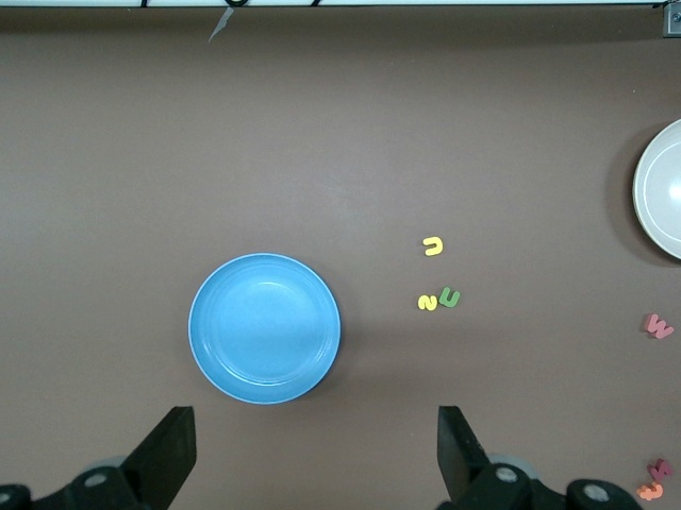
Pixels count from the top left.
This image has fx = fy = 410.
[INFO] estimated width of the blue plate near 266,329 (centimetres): 20
